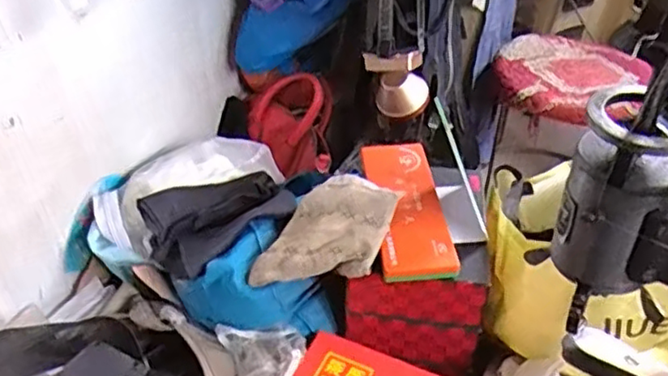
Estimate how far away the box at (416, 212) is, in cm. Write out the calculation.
Opposite edges: (396, 144), (422, 280)
True size: about 17.6 cm
Size in pixels = sqrt((422 - 396)^2 + (280 - 144)^2) = 138 px
Focal length: about 650 px
Distance = focal length * true size / size in pixels = 650 * 17.6 / 138 = 82.9 cm
